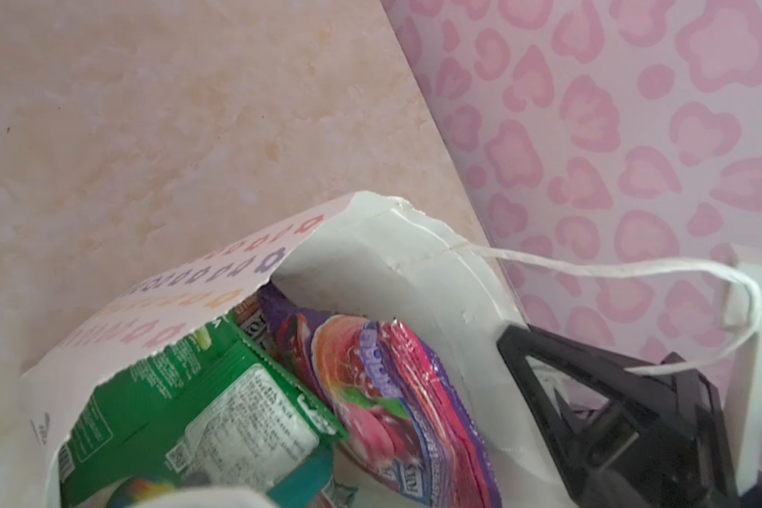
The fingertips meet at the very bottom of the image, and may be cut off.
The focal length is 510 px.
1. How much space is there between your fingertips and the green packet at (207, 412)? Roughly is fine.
Approximately 8 inches.
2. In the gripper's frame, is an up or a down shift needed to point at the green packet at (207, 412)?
Down.
